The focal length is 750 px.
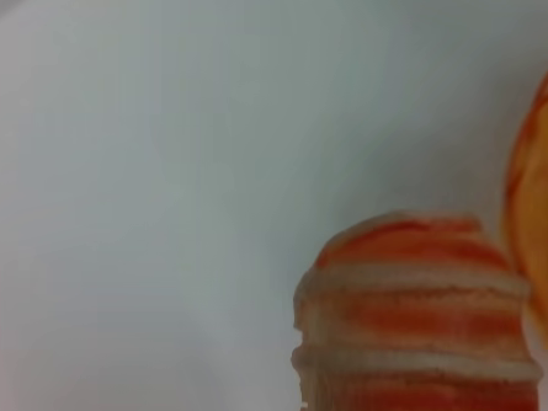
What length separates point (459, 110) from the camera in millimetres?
317

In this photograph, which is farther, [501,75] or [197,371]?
[501,75]

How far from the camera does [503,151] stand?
12.23 inches

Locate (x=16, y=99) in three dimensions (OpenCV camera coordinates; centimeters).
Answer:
(-11.1, -4.6, 32.1)

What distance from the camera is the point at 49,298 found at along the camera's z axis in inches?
11.52

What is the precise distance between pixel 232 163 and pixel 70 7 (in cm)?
10.6

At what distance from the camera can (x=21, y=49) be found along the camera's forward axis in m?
0.328

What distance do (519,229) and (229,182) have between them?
0.113 metres

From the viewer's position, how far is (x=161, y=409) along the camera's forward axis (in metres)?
0.280

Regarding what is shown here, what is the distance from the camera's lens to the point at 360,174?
1.012ft

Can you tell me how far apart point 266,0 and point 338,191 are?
96 mm

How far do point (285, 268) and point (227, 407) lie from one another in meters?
0.056

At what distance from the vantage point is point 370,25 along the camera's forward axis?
33.0 cm

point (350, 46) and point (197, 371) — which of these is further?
point (350, 46)

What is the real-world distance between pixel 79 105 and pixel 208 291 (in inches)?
3.93

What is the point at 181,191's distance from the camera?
1.006 feet

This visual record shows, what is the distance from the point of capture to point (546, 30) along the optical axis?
1.076ft

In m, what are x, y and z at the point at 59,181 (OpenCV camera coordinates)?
(-0.089, -0.010, 0.308)

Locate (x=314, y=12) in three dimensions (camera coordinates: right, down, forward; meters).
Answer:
(0.018, -0.086, 0.332)
